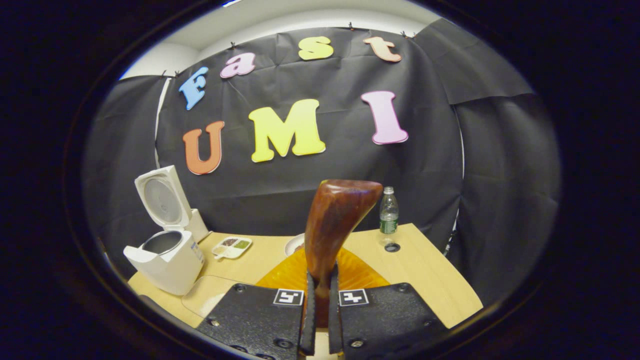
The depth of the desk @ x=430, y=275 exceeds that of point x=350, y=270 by 18.4 centimeters.
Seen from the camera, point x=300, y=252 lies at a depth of 12.8 centimeters.
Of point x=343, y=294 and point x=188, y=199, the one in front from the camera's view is point x=343, y=294.
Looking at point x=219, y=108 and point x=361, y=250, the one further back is point x=219, y=108.
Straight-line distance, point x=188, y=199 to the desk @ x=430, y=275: 116.7 centimeters.
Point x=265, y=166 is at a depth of 71.6 centimeters.
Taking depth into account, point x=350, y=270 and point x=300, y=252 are 4.9 centimeters apart.
